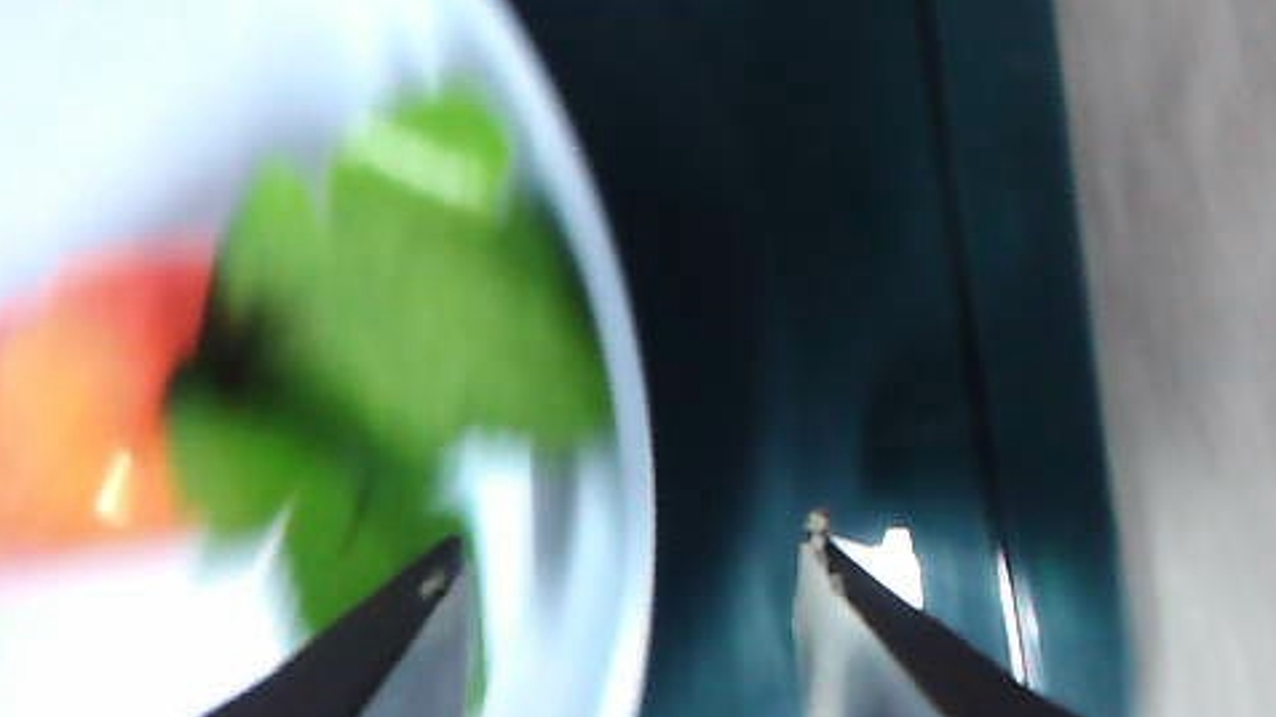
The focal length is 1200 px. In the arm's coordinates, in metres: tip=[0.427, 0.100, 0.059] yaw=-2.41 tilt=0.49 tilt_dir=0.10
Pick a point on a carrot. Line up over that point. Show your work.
Carrot: at (22, 445)
Going straight down, the gripper lands at: (765, 532)
Gap right in the picture ≈ -0.080 m
Gap up in the picture ≈ 0.013 m
Picture right, in the arm's axes = (cos(yaw), sin(yaw)) = (cos(-2.41), sin(-2.41)) = (-0.744, -0.668)
Picture up, in the arm's axes = (-sin(yaw), cos(yaw)) = (0.668, -0.744)
Move = gap right · picture right + gap up · picture up = -0.080 · (-0.744, -0.668) + 0.013 · (0.668, -0.744) = (0.068, 0.044) m
New position = tip + move = (0.427, 0.100) + (0.068, 0.044) = (0.495, 0.144) m
Distance to move = √(0.068² + 0.044²) = 0.081 m
Already lined up (within 0.02 m)? 0.081 ≥ 0.02, so no
